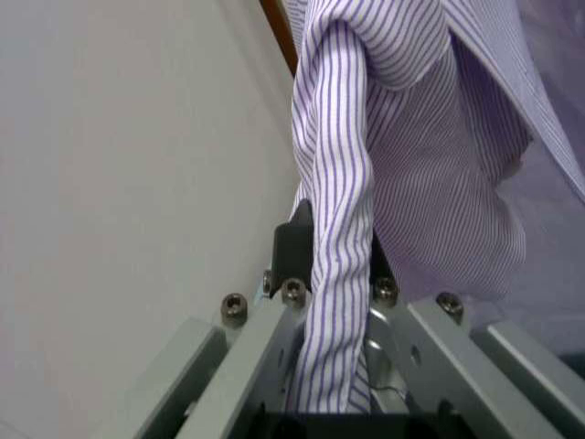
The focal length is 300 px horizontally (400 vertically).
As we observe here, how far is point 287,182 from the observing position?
815 millimetres
